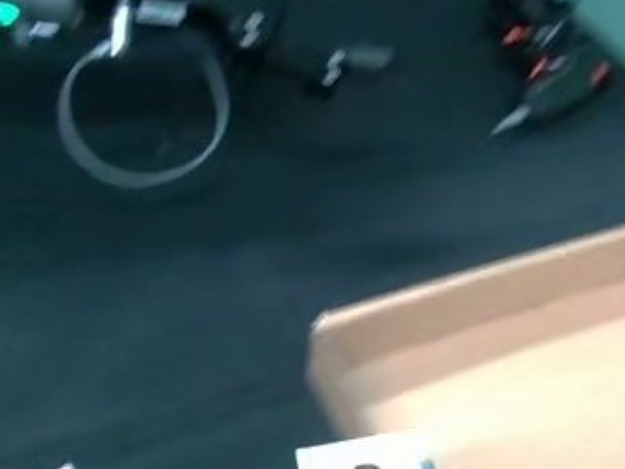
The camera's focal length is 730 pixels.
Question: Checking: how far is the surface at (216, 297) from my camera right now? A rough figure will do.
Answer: 37cm

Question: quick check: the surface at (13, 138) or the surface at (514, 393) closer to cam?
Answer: The surface at (514, 393)

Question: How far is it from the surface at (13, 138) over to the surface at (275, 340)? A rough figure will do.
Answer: 21cm

